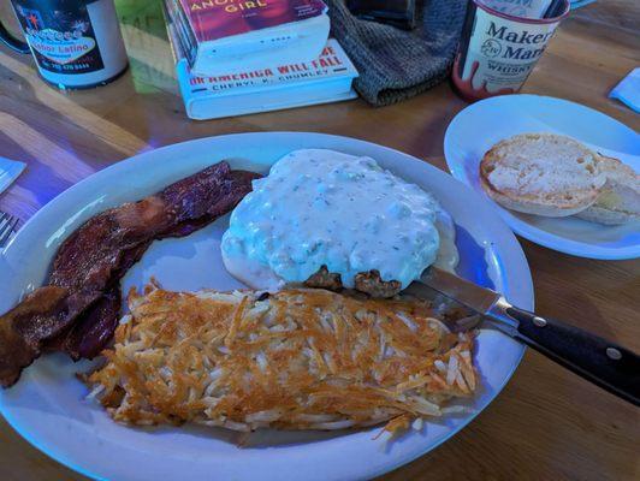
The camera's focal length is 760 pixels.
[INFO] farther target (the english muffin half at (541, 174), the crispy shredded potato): The english muffin half
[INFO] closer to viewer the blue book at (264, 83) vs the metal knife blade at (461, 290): The metal knife blade
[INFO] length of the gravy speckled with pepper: 13.0 centimeters
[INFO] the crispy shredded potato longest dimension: 19.8 centimeters
